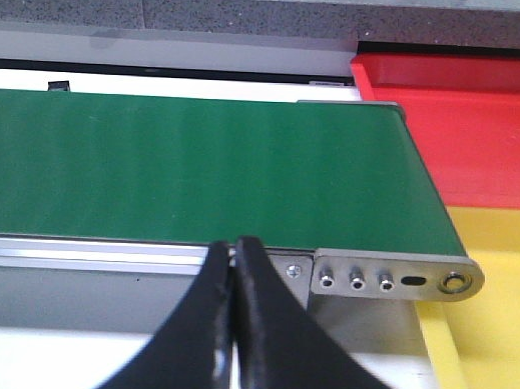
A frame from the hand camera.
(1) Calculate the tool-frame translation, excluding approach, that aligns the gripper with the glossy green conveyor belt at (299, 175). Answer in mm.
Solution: Shift 35 millimeters to the right and 49 millimeters down.
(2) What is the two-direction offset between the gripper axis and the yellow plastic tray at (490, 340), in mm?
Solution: The alignment correction needed for the yellow plastic tray at (490, 340) in the gripper's frame is 140 millimeters to the right and 130 millimeters down.
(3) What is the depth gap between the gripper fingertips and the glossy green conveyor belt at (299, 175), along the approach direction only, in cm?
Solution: Approx. 16.8 centimeters.
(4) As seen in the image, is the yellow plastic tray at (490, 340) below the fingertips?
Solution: Yes.
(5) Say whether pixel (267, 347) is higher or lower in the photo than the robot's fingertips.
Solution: In the photo, pixel (267, 347) appears lower than the robot's fingertips.
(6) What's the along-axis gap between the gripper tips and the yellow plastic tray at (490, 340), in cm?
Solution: I'd say 12.5 centimeters.
